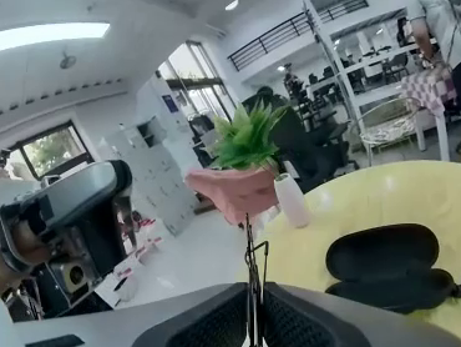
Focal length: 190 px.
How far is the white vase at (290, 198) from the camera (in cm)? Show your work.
Physical size ≈ 12.9 cm
Edge pixels: (282, 173), (300, 226)
Size in pixels = √((300 - 282)² + (226 - 173)²) = 56 px
Distance = focal length · physical size / size in pixels = 190 · 12.9 / 56 = 43.8 cm
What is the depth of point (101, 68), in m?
2.093
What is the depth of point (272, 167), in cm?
150.3
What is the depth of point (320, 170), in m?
1.255
